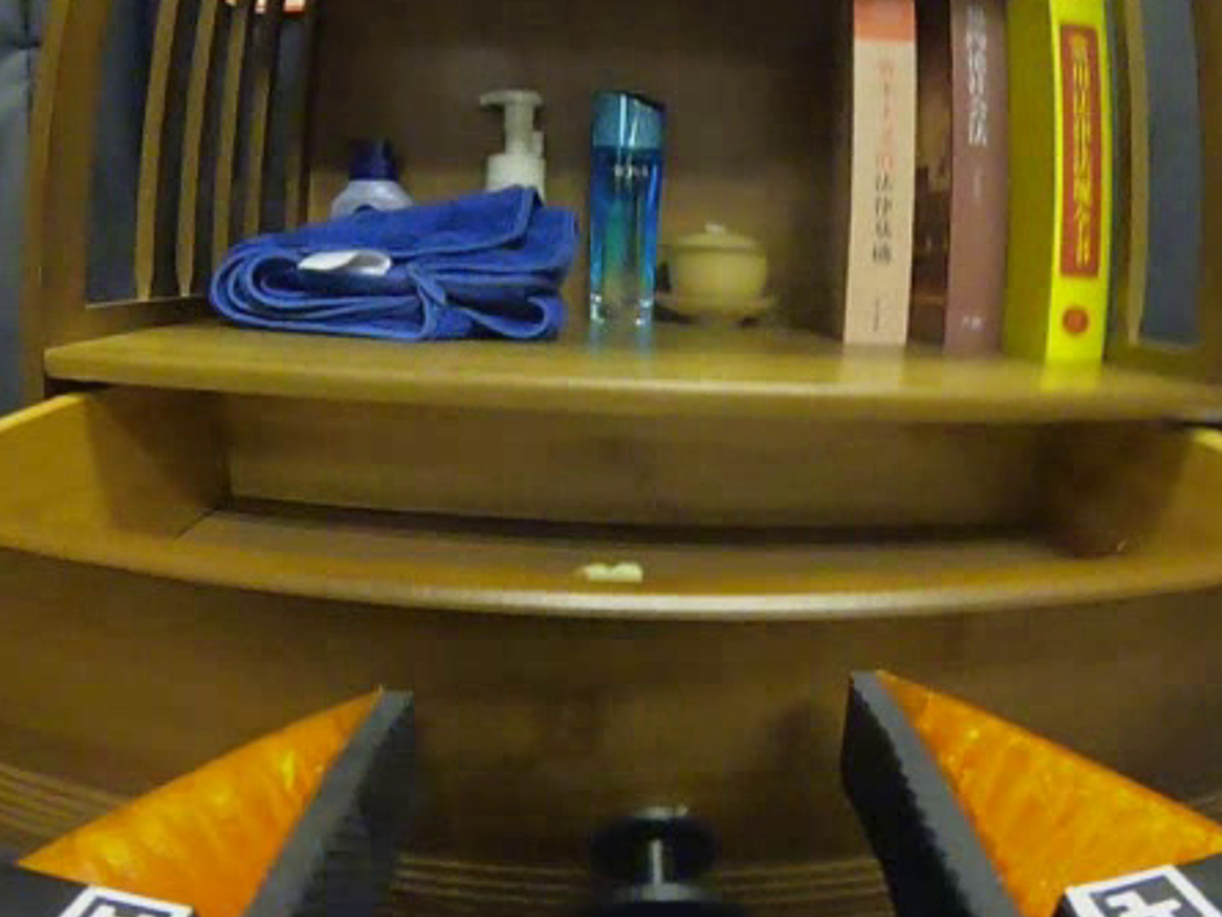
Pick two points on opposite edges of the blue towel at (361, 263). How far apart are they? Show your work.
Physical size ≈ 19.2 cm
Edges: (221, 263), (569, 263)
Size in pixels = 569 - 221 = 348 px
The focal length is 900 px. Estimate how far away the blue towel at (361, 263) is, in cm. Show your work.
Distance from the camera = focal length × physical size / size in pixels = 900 × 19.2 / 348 = 49.7 cm
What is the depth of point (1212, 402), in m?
0.355
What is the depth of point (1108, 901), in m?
0.064
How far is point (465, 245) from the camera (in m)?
0.480
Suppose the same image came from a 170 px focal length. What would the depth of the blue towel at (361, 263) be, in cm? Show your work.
Distance from the camera = focal length × physical size / size in pixels = 170 × 19.2 / 348 = 9.4 cm
